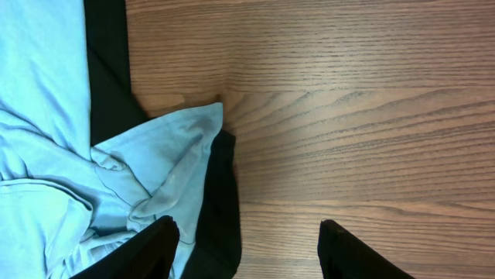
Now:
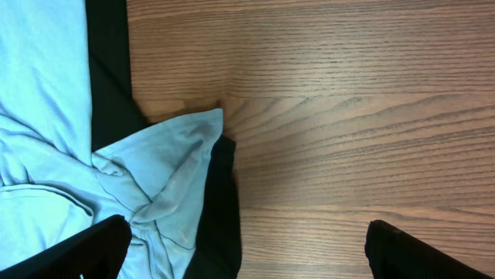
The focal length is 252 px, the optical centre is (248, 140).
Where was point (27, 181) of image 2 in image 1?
[26, 176]
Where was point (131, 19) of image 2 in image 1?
[129, 12]
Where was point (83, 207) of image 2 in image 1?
[82, 201]
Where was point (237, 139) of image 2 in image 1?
[237, 134]
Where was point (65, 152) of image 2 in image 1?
[64, 146]
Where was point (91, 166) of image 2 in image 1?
[90, 160]
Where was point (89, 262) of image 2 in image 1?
on the gripper
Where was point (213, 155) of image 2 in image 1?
[213, 149]
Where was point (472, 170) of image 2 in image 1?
[473, 165]
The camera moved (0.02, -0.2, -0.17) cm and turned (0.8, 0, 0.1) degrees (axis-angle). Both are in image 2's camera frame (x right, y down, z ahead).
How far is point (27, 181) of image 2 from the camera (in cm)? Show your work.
Match in image 1: (26, 176)
Lens distortion: small
Without the rotation = (26, 176) rotated by (-0.8, 0, -0.1) degrees = (26, 180)
Shift in x = 26 - 27 = -1 px, too small to triangulate
Depth ≈ 29.3 cm
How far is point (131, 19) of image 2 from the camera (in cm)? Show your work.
Match in image 1: (129, 12)
Lens distortion: small
Without the rotation = (129, 12) rotated by (-0.8, 0, -0.1) degrees = (130, 17)
Shift in y = 17 - 19 = -2 px, too small to triangulate
Depth ≈ 26.6 cm
